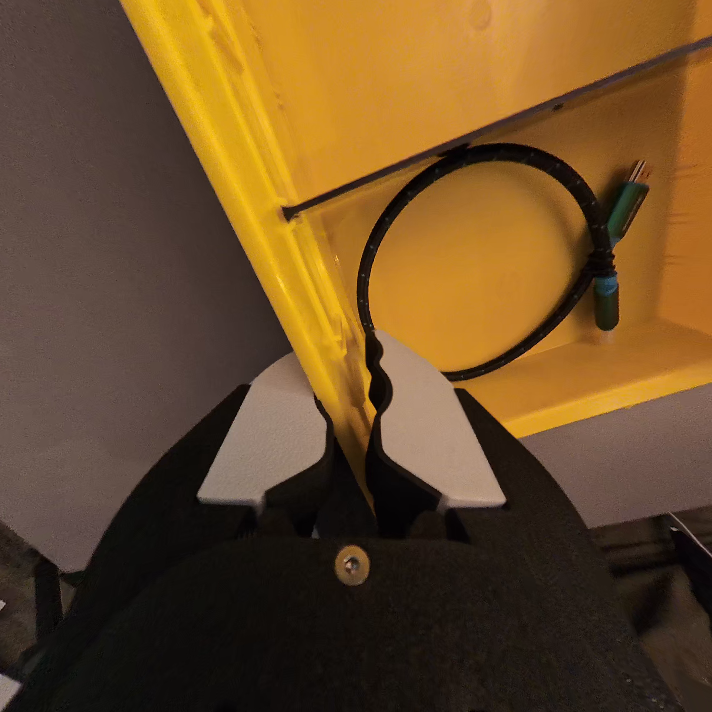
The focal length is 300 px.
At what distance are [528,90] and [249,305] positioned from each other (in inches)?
6.92

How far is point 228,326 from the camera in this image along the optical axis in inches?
7.21

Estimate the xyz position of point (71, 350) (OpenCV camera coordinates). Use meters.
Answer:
(-0.175, -0.003, 0.184)

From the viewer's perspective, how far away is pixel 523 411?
0.172m

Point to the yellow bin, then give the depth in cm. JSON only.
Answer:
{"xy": [443, 96], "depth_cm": 13.7}

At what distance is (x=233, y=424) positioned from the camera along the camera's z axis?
0.262 feet

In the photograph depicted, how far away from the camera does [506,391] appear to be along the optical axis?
0.613 feet

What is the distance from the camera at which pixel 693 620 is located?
0.947 feet

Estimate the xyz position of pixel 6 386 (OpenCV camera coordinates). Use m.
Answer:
(-0.225, 0.020, 0.192)

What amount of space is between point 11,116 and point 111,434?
18.3 cm

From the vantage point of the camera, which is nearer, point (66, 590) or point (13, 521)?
point (13, 521)

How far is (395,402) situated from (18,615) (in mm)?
2671

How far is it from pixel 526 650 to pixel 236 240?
182 mm

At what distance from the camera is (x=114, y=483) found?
23.4 centimetres

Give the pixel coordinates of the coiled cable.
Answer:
(477, 254)

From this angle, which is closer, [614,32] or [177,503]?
[177,503]

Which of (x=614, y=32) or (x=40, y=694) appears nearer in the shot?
(x=40, y=694)

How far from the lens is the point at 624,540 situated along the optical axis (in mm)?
352

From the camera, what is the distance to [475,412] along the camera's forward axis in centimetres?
8.6
